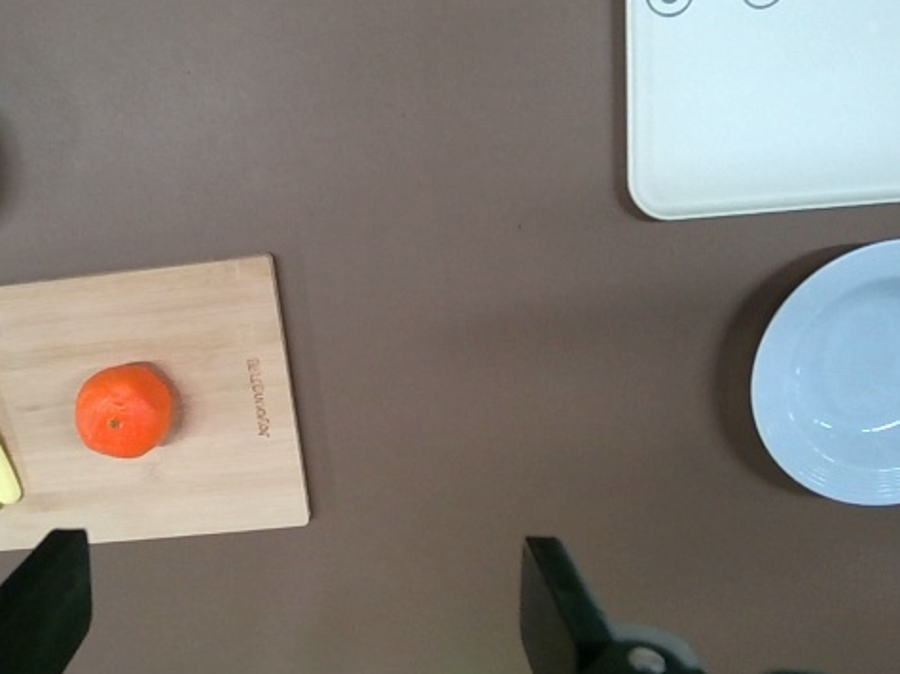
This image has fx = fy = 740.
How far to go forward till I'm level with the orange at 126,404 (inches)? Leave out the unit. 15.6
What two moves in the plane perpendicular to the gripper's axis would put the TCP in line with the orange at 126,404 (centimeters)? 16.4 left, 5.3 down
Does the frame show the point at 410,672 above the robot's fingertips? no
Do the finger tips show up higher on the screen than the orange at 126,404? no
